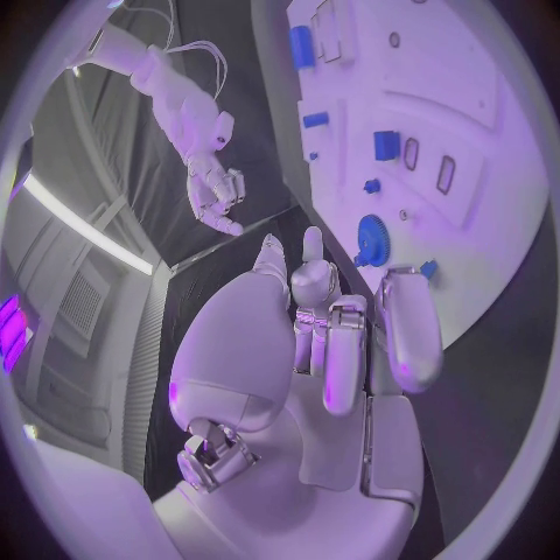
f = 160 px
Query: distance between the disc located at 372,239 and the surface at 291,250? I need it in m.
Result: ~0.828 m
Query: How far is the surface at 196,256 away from the surface at 398,175? I need it in m.
Result: Roughly 1.496 m.
Query: How far from the camera would you say the disc located at 372,239 is? I need it in m.
Result: I'd say 0.186 m.
Query: Given the surface at 183,300 and the surface at 238,120, return the one closer to the camera.
Result: The surface at 238,120, by the look of it.
Query: How far is the surface at 398,175 from me, looking through this camera? I need it in m.
Result: Depth: 0.119 m.
Query: Camera-to-surface at 291,250 range? I need it in m.
Result: Somewhere near 1.003 m.
Query: If I'm looking through this camera, how far away is the surface at 382,182? I need it in m.
Result: Roughly 0.154 m.
Query: Which is nearer to us in this shot, the surface at 408,251 or the surface at 196,256?
Result: The surface at 408,251 is nearer.
